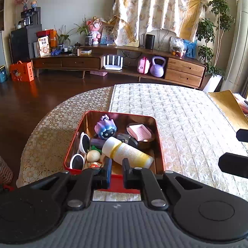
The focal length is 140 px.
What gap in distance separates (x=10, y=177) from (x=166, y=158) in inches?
36.61

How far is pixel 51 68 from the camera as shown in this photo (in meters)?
1.83

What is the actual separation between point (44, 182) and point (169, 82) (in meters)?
1.95

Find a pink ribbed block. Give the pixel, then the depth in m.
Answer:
[138, 132], 0.335 m

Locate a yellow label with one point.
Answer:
(127, 153)

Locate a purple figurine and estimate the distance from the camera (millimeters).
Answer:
(106, 127), 337 millimeters

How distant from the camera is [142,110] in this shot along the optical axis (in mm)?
504

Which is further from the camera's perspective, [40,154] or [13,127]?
[13,127]

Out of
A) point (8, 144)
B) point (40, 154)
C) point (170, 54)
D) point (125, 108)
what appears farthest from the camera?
point (170, 54)

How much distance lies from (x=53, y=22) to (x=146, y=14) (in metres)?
1.47

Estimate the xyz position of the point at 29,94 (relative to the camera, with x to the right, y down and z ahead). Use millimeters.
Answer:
(-1212, -386, 1537)

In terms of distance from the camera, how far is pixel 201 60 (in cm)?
167.5

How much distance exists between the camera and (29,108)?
4.323ft

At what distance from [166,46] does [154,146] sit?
1917 millimetres

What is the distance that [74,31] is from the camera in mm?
1744

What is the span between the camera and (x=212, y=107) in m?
0.60

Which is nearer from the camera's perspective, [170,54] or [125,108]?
[125,108]

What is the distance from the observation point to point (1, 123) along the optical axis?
108.5 cm

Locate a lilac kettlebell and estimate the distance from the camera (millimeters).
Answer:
(157, 67), 1673 millimeters

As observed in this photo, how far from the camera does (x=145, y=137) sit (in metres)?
0.33

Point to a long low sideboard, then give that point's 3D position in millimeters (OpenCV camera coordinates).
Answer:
[89, 63], at (-446, -812, 1743)

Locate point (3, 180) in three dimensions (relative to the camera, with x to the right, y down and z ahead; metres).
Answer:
(-0.733, 0.343, 0.595)

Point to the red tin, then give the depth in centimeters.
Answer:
(158, 145), 30.0 centimeters
